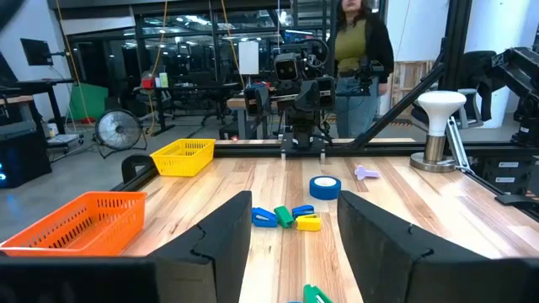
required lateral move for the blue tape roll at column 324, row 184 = Right.
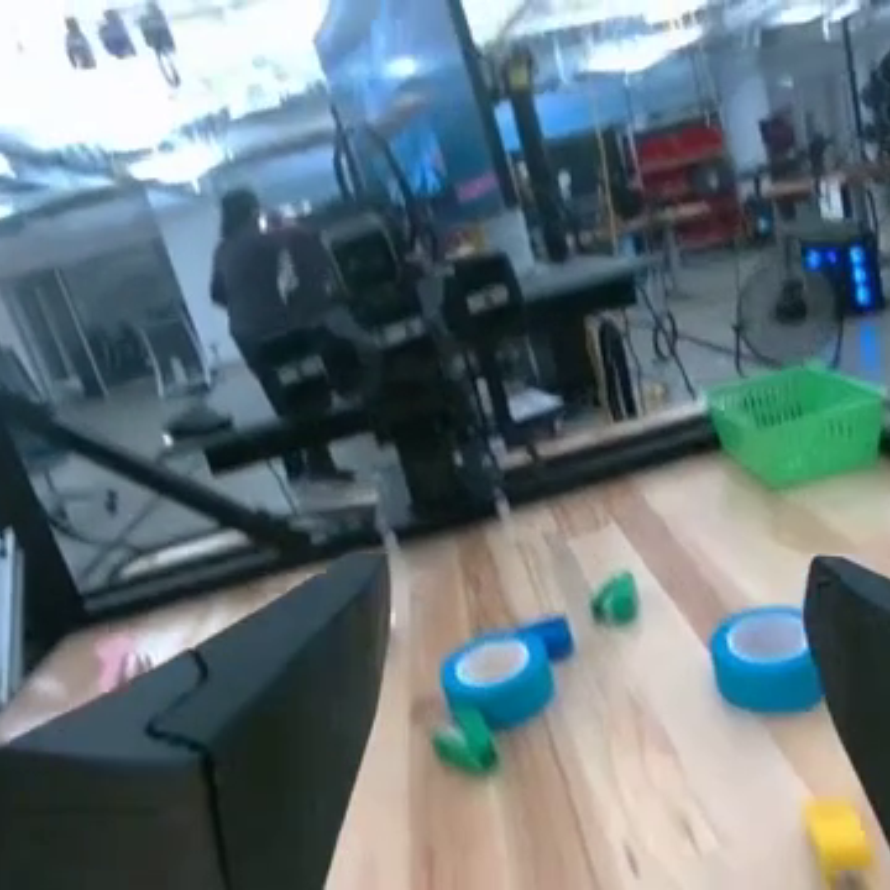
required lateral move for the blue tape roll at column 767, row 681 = Right.
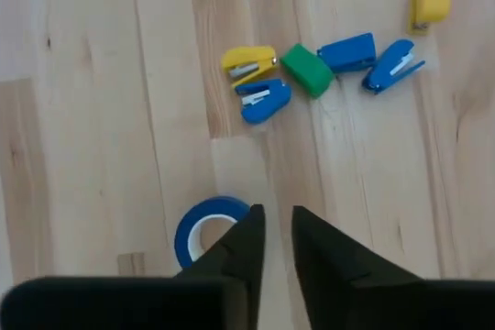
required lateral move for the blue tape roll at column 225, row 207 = Left.
